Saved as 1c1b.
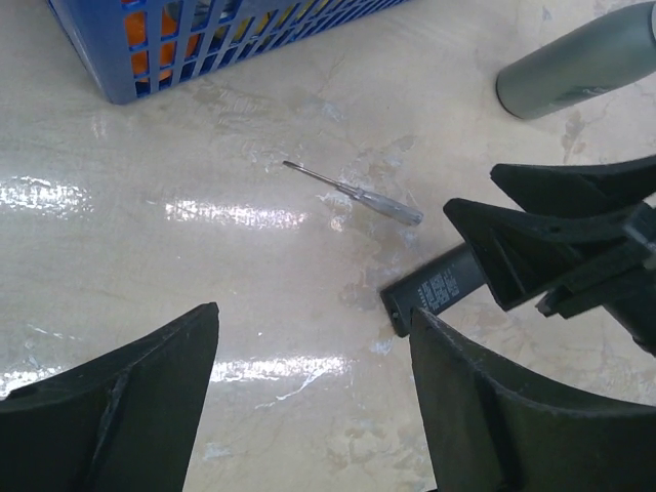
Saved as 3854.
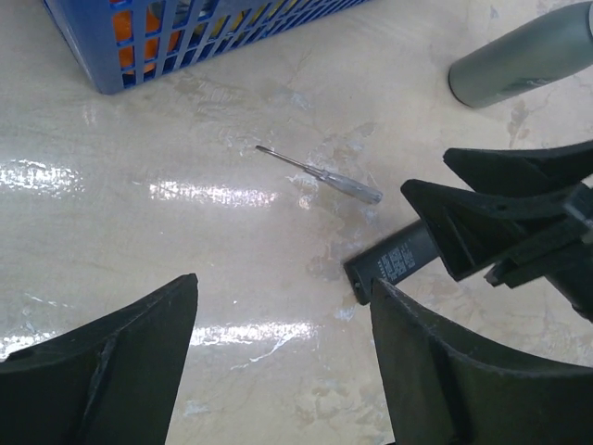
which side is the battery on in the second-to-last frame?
right
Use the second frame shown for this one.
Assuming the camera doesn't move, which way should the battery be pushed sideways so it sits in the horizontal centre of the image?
left
